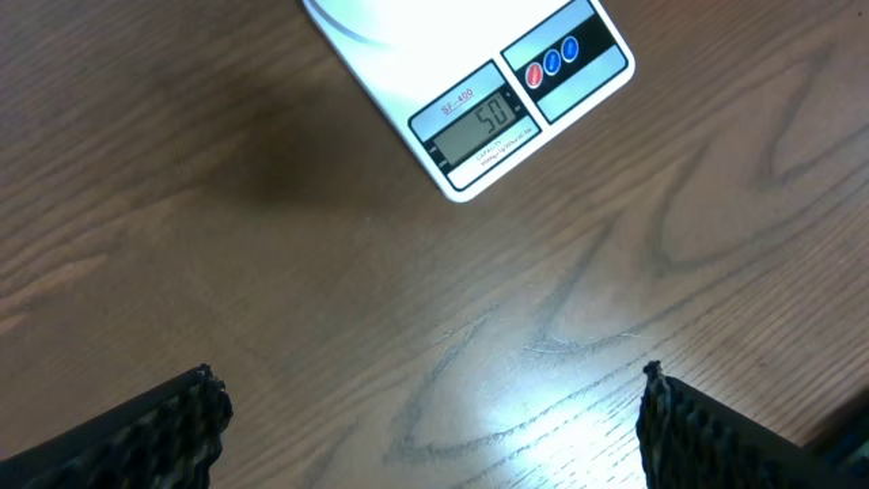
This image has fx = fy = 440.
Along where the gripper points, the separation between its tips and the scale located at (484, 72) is 22 cm.
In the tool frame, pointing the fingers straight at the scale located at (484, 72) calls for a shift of 3 cm to the right and 5 cm up.
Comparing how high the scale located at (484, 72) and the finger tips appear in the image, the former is higher.
